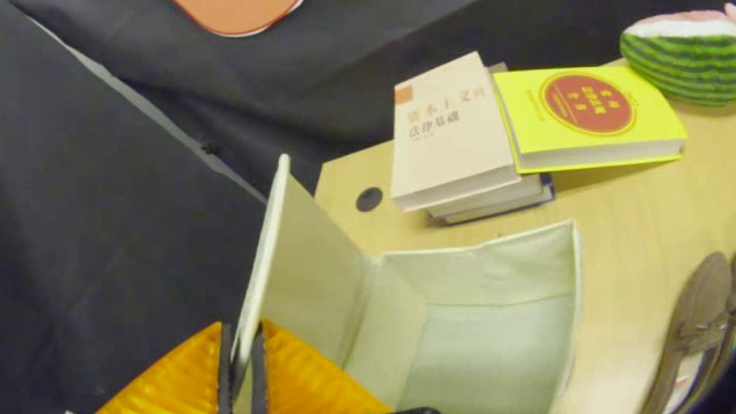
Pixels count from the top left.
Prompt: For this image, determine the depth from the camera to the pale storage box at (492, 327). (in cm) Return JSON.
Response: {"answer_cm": 42.1}

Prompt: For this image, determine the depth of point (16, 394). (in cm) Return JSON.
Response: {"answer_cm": 46.8}

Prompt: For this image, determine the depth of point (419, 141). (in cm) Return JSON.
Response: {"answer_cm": 53.6}

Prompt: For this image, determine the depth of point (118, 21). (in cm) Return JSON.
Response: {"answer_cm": 60.0}

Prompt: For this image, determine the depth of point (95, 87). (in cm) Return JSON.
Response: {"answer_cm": 66.6}

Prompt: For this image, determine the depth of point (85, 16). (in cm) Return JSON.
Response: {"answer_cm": 57.8}

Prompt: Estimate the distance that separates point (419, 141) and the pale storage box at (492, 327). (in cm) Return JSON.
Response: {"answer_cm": 30.1}

